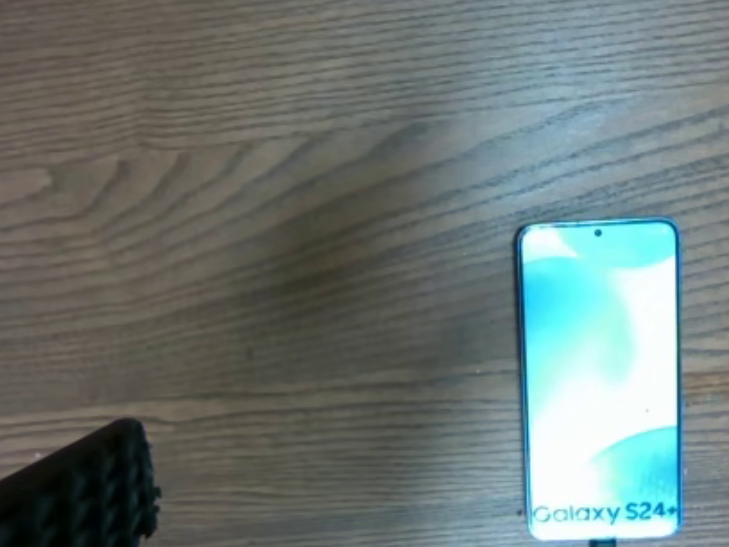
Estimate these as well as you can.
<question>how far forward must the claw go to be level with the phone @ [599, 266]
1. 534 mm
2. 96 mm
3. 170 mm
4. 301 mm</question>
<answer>3</answer>
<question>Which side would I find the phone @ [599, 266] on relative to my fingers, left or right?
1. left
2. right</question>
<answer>2</answer>
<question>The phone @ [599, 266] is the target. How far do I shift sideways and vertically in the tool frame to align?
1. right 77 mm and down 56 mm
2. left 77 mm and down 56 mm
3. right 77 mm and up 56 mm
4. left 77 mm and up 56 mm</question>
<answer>1</answer>
